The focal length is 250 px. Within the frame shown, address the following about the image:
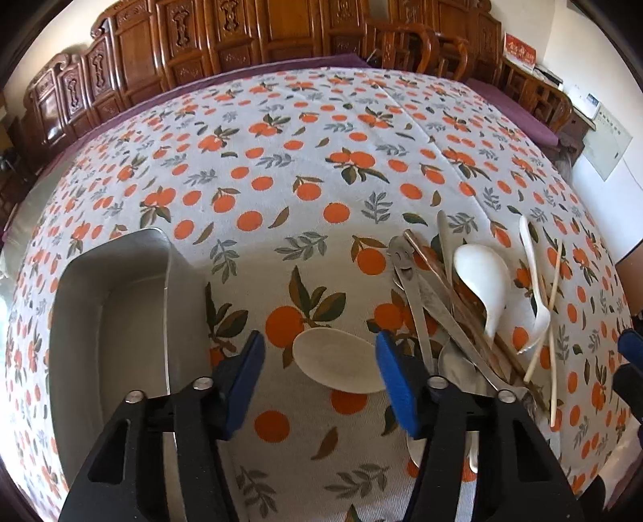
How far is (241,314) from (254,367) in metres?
0.06

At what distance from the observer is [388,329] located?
0.15 meters

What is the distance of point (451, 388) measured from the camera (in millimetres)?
72

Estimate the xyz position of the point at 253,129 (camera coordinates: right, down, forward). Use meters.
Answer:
(-0.084, -0.179, 0.262)

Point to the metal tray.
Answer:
[108,321]

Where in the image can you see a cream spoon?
[338,359]

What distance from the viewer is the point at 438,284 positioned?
165mm

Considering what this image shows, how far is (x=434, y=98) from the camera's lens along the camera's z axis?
33.0cm

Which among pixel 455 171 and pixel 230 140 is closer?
pixel 455 171

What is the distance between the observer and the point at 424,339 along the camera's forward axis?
0.473ft

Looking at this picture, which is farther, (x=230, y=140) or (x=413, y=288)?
(x=230, y=140)

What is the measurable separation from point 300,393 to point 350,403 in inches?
1.17

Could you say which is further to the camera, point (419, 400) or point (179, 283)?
point (179, 283)

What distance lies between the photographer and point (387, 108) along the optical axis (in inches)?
11.48

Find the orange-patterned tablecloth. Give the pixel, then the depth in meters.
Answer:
[306, 160], 0.227 meters

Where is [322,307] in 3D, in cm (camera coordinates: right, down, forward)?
(0.1, 2.2, 15.9)

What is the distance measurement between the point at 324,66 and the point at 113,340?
3.307ft

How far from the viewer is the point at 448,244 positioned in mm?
181

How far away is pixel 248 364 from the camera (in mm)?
94

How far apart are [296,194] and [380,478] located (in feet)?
0.73
